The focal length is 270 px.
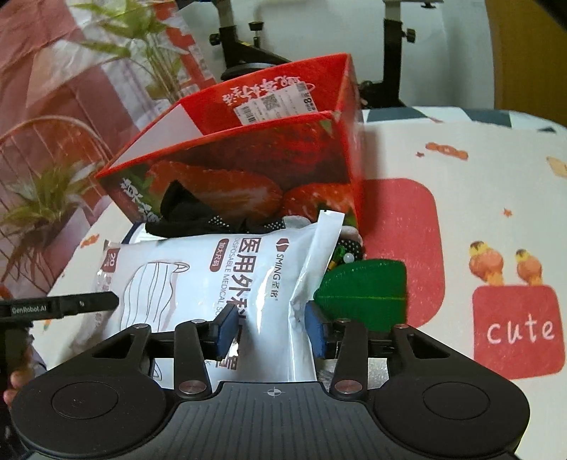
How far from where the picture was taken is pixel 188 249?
0.201 m

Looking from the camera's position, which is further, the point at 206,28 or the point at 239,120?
the point at 206,28

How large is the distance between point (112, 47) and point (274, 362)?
0.756 m

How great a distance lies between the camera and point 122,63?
47.2 cm

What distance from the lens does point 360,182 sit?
0.227 m

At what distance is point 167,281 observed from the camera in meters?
0.195

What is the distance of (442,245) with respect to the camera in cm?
19.5

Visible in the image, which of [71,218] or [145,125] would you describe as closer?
[71,218]

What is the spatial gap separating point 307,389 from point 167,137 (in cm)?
41.8

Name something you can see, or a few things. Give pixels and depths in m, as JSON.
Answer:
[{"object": "white mask packet", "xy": [220, 283], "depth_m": 0.177}, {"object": "green felt leaf", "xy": [365, 287], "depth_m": 0.149}, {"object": "open red strawberry box", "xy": [248, 170], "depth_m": 0.201}]

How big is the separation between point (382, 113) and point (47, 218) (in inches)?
26.27

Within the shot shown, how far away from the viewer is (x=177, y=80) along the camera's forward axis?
2.100 ft

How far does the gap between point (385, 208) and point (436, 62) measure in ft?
3.416

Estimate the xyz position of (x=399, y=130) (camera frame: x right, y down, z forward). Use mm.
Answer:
(187, -172, 329)

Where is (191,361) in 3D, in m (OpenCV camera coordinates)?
(-0.024, 0.034, 0.072)

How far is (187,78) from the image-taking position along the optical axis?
2.213 ft

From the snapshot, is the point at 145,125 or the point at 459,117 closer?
the point at 459,117

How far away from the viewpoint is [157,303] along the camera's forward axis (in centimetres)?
19.2
